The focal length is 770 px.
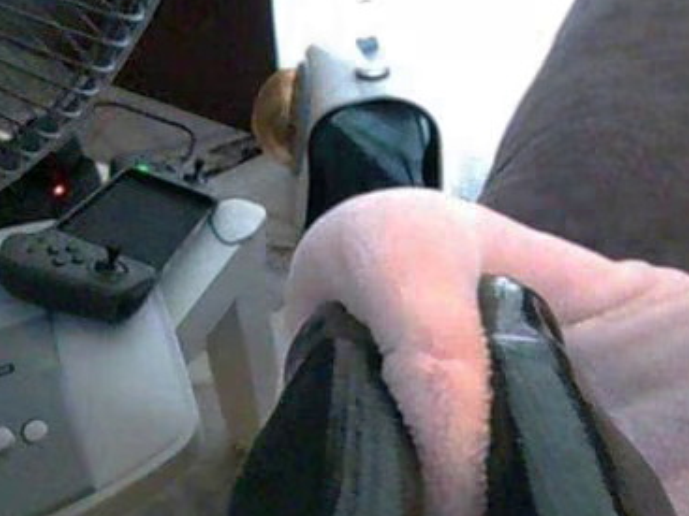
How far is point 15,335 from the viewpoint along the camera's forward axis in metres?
0.47

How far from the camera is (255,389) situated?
0.76 meters

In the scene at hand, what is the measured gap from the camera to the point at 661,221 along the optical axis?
29.5 cm

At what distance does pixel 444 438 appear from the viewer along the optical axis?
0.07m

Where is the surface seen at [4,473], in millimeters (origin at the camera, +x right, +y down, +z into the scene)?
(-187, 119, 417)

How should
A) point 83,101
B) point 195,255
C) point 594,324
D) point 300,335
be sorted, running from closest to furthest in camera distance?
point 300,335 → point 594,324 → point 83,101 → point 195,255

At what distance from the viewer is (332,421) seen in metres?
0.06

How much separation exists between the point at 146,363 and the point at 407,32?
2.282 feet

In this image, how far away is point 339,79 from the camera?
0.97 m

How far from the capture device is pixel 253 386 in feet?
2.47

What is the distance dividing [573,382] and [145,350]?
0.44 meters

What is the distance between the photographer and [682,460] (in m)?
0.09

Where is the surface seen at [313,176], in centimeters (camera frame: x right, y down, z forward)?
(-4.1, -10.4, 98.1)

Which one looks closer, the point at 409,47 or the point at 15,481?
the point at 15,481

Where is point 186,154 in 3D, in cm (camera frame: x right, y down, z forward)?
(-25.1, -16.3, 120.4)

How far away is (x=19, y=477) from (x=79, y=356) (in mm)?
80

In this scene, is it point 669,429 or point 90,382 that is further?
point 90,382

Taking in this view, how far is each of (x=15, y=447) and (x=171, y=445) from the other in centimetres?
8.5

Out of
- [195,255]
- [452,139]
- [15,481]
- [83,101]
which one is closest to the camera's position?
[83,101]

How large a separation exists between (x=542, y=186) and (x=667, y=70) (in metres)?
0.10

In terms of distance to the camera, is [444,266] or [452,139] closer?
[444,266]

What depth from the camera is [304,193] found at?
3.346ft

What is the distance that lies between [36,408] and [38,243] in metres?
0.11
